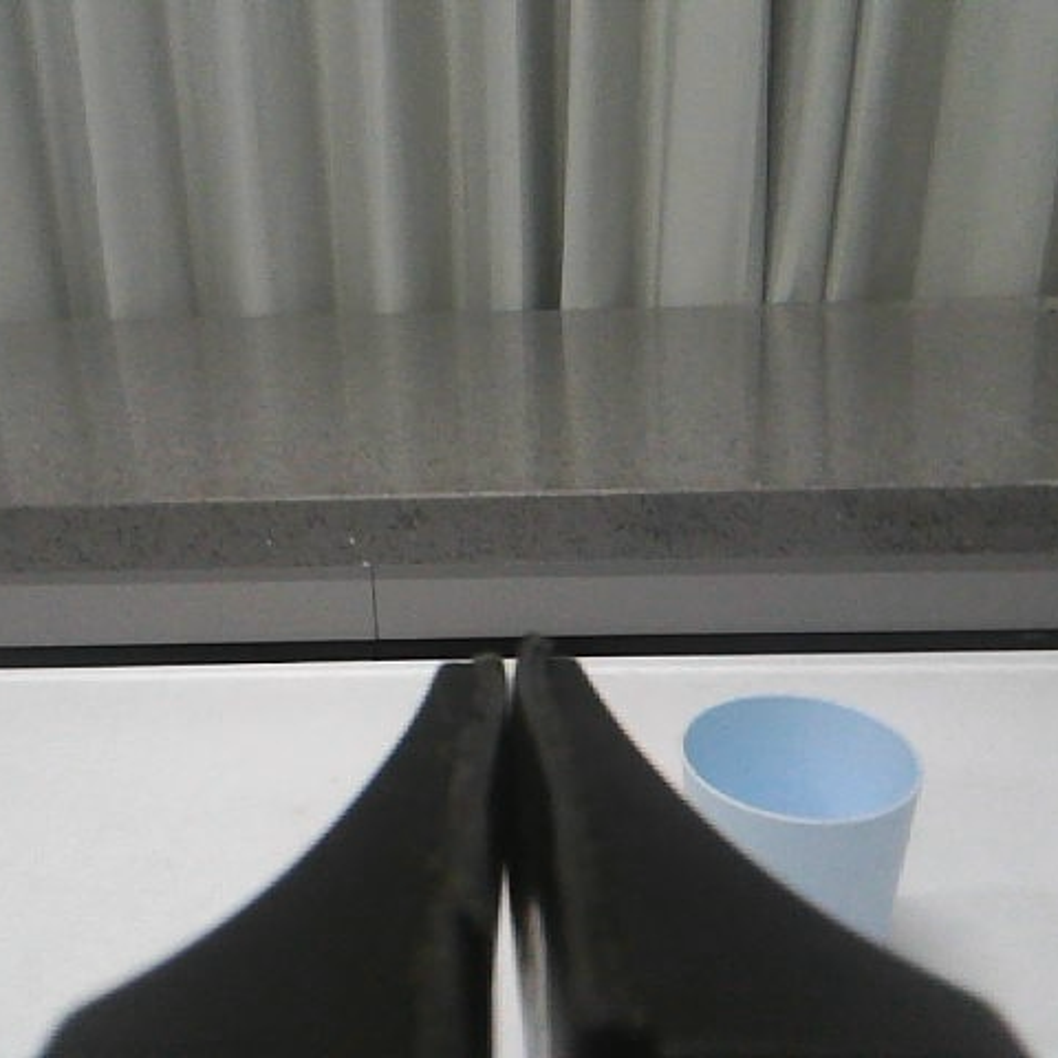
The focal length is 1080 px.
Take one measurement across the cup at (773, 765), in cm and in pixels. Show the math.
Physical size ≈ 7.8 cm
Edges: (699, 717), (905, 850)
Apparent size = √((905 - 699)² + (850 - 717)²) = 245 px
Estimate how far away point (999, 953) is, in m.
0.381
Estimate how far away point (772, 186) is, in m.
1.122
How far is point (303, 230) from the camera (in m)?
1.150
